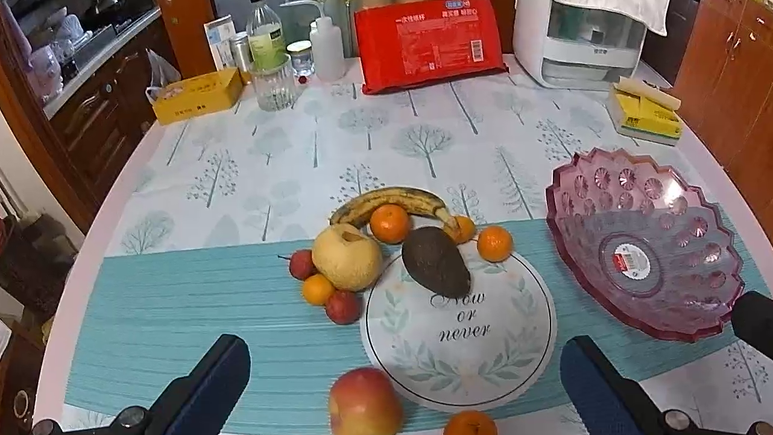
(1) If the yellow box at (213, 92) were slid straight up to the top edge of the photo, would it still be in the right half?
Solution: No
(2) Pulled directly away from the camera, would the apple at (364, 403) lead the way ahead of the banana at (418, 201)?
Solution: No
